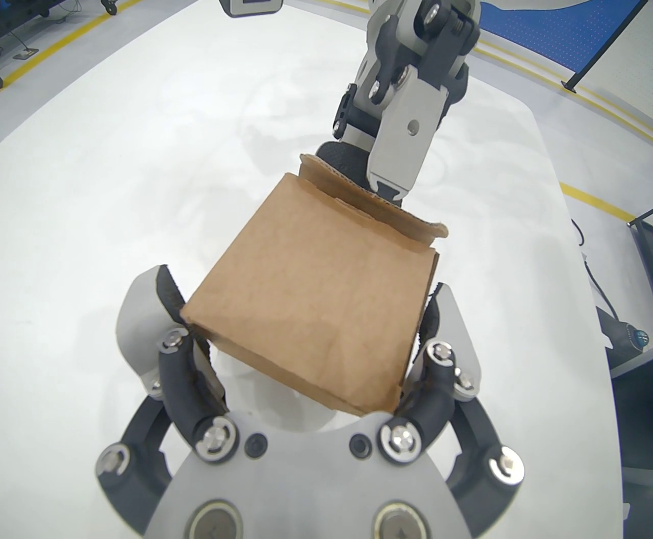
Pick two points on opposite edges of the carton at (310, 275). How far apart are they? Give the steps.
Physical span ~ 8.2 cm
Opposite edges: (236, 236), (417, 333)
Span in pixels = sqrt((417 - 236)**2 + (333 - 236)**2) = 205 px
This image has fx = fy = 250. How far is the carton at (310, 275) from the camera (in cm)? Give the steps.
Distance from the camera = focal length * physical span / span in pixels = 250 * 8.2 / 205 = 10.0 cm
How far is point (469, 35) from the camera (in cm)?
8.9
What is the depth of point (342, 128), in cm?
14.4
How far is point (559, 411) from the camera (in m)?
0.174
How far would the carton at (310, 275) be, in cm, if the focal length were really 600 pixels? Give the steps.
Distance from the camera = focal length * physical span / span in pixels = 600 * 8.2 / 205 = 24.0 cm
